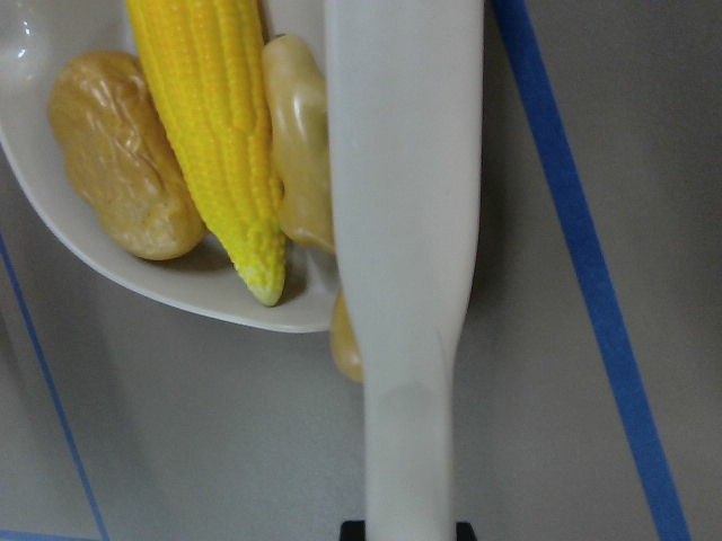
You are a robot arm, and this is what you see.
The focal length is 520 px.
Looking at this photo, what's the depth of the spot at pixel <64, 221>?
approximately 22.5 centimetres

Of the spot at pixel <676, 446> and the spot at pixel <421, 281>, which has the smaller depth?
the spot at pixel <421, 281>

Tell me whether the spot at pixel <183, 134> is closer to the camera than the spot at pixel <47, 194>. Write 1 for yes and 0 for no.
1

